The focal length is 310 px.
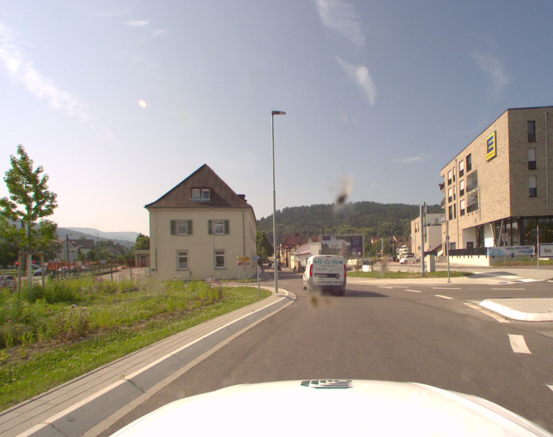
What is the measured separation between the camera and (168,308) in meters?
9.22

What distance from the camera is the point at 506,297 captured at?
11.2 metres

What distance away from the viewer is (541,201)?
31.9 metres

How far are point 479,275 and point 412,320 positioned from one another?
17.8 m

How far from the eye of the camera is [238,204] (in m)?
39.5

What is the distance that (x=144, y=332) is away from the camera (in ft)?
24.0

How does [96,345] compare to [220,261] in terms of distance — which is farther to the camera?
[220,261]

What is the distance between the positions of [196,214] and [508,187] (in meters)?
36.3

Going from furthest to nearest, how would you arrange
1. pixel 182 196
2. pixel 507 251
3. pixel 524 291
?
pixel 182 196 → pixel 507 251 → pixel 524 291

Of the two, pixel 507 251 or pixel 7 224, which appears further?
pixel 507 251

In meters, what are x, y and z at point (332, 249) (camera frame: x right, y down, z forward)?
(8.13, 4.42, 44.09)

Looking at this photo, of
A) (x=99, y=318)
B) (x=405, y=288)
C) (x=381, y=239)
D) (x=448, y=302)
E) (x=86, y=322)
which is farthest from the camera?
(x=381, y=239)

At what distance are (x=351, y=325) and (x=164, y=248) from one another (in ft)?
113

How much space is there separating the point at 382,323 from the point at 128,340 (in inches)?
217

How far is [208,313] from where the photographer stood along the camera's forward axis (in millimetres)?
9696

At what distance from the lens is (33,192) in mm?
14148

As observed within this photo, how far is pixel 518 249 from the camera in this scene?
30.1 meters

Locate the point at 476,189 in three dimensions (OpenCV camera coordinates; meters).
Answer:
(28.56, -4.22, 42.18)

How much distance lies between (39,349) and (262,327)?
13.0 ft

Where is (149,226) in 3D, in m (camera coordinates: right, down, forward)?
(-14.20, 1.13, 38.84)

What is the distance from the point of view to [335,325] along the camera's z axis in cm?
713

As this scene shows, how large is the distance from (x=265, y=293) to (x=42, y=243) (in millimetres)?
9362

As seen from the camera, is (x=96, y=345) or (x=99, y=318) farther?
(x=99, y=318)
